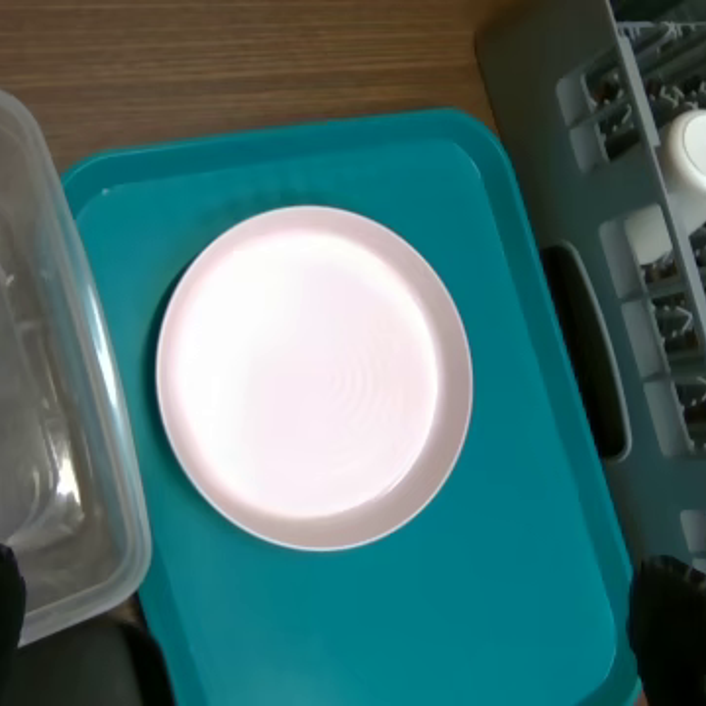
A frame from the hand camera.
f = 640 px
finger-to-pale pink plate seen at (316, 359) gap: 26.9 cm
